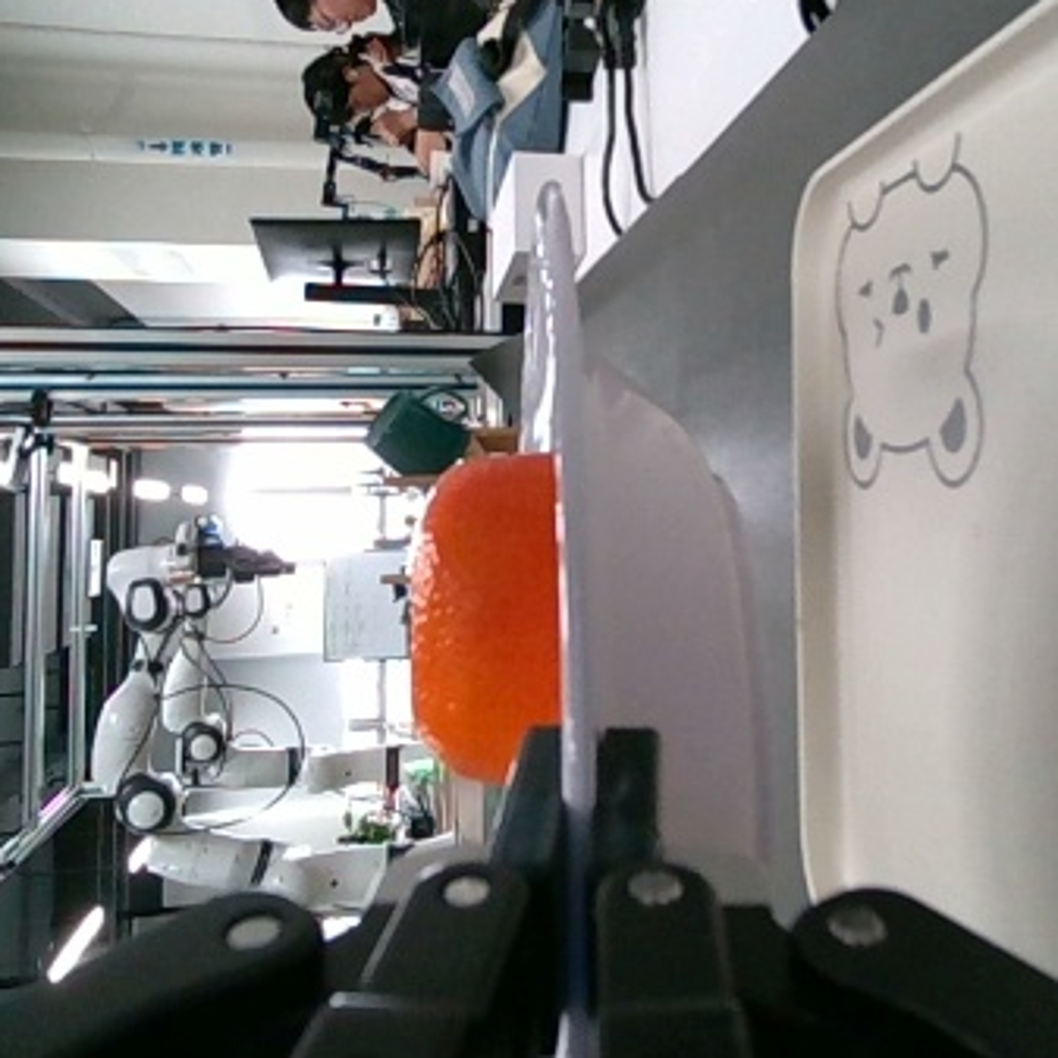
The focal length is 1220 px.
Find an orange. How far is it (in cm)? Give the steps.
Pixel: (488, 563)
Opposite edges: (483, 456), (483, 780)
Apparent span = 780 − 456 = 324 px
True span ≈ 5.6 cm
Depth = focal length × true span / apparent span = 1220 × 5.6 / 324 = 21.1 cm
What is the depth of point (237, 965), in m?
0.105
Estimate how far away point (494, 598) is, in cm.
20.1
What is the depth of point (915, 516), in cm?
37.2
